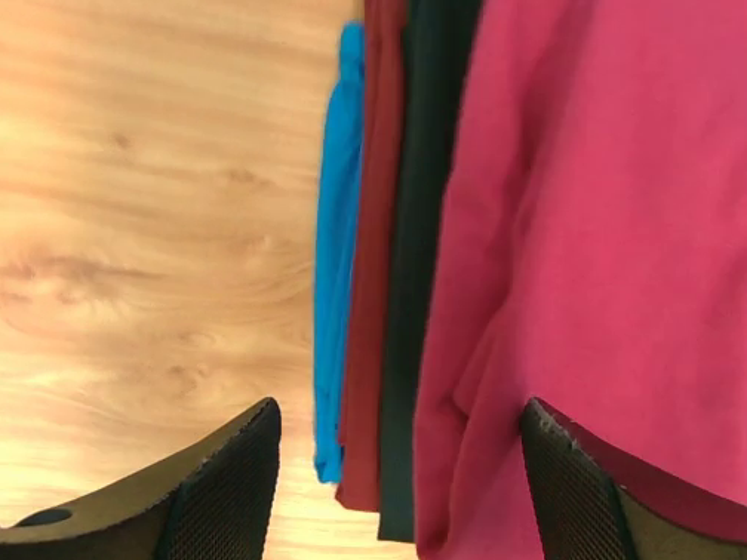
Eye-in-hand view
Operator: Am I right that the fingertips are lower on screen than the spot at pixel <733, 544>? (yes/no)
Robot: No.
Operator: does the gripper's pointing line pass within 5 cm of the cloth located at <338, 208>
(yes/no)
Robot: yes
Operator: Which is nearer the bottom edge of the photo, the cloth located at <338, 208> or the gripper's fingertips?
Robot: The gripper's fingertips are nearer the bottom of the photo than the cloth located at <338, 208>.
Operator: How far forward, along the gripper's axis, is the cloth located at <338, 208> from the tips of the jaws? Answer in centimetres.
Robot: Still 10.6 cm.
